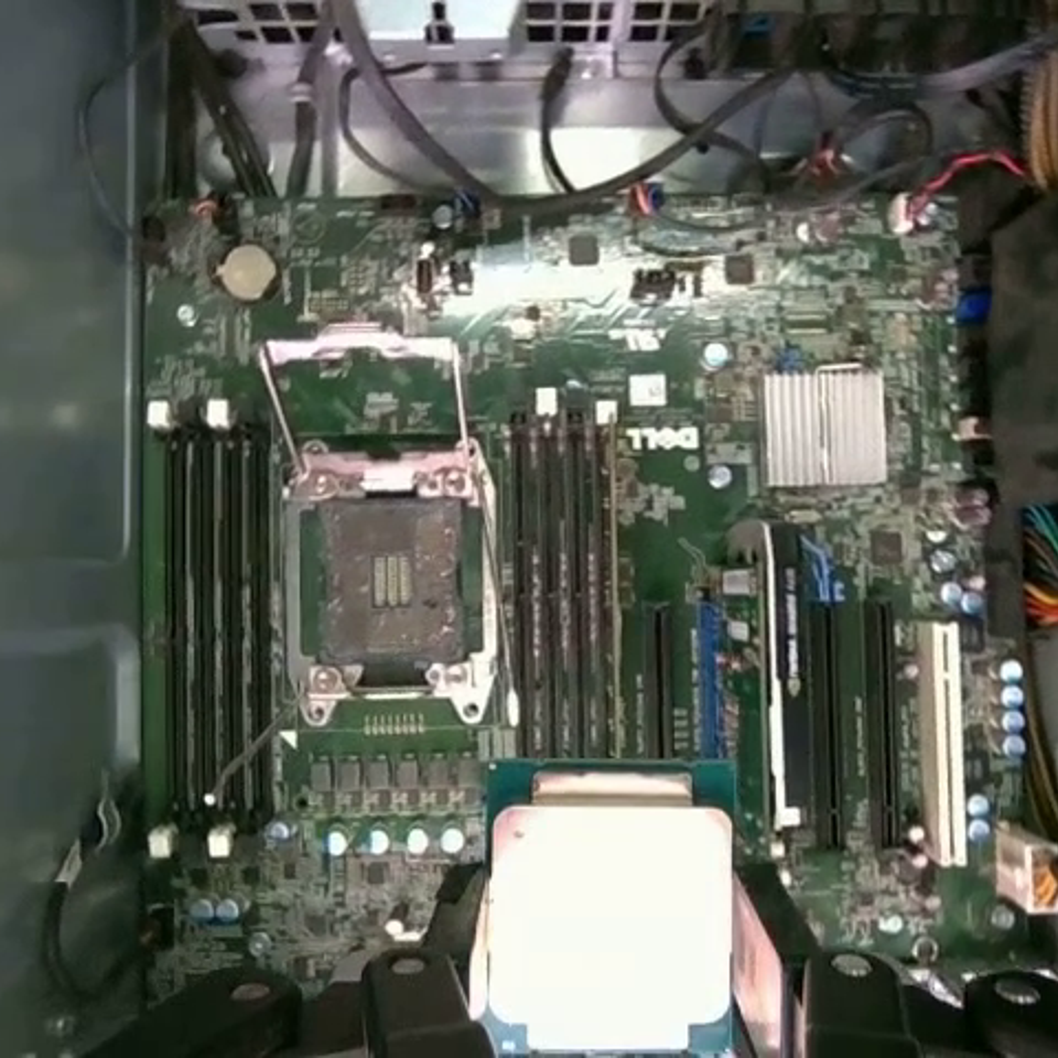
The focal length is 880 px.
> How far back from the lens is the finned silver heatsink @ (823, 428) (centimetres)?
31.7 centimetres
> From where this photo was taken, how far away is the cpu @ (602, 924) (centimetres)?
15.2 centimetres
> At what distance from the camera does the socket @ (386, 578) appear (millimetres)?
315 millimetres
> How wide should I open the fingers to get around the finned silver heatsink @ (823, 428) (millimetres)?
45 millimetres
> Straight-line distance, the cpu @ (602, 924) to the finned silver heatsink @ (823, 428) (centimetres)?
21.5 centimetres
